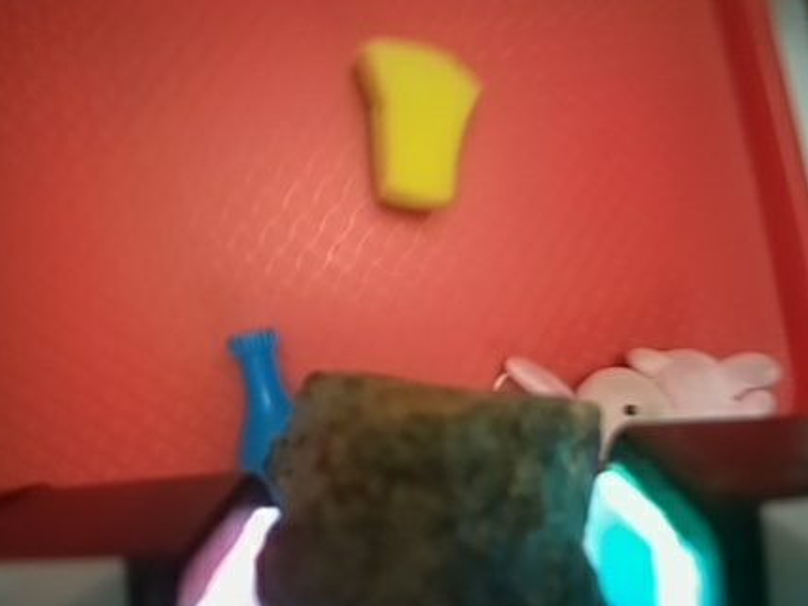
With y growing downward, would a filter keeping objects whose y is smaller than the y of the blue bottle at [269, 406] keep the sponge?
Yes
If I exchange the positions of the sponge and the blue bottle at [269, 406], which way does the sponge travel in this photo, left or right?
Left
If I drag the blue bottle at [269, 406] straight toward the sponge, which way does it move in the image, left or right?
Right
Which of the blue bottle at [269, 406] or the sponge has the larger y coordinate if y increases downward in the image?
The blue bottle
